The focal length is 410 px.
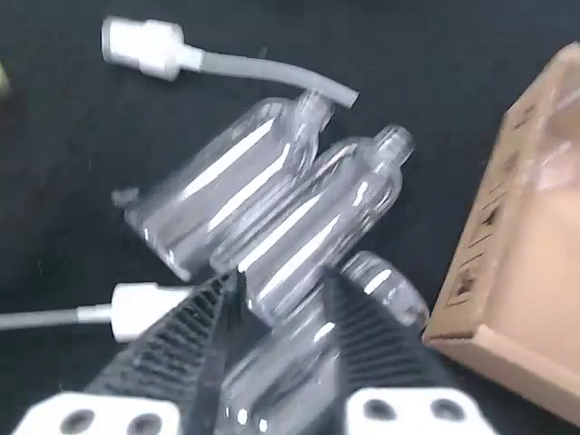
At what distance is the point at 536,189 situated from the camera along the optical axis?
0.23 m

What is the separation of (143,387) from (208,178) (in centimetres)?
10.7

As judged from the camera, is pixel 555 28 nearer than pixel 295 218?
No

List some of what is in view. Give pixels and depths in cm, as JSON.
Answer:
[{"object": "cardboard box", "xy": [536, 253], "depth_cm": 22.0}]

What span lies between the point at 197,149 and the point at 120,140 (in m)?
0.04

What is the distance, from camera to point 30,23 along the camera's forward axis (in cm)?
23.9

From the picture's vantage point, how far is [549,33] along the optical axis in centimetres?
25.0

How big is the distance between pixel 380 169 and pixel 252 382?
4.32 inches

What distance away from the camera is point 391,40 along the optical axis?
0.24 metres

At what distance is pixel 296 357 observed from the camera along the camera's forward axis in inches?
6.70

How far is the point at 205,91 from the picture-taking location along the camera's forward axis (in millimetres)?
232

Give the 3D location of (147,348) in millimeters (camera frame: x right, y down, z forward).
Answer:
(-31, 31, 94)

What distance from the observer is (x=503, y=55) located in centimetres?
24.4

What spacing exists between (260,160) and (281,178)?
12 millimetres

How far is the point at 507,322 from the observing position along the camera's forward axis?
0.684 ft

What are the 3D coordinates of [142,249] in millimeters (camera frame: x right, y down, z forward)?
(-71, 19, 206)
